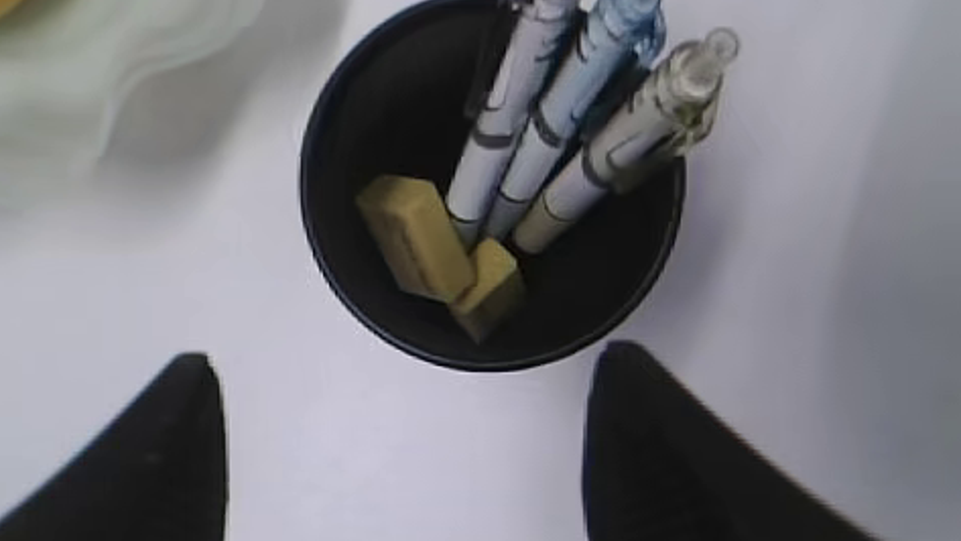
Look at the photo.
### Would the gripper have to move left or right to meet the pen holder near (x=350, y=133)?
left

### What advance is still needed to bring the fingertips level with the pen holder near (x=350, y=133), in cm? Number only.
12.8

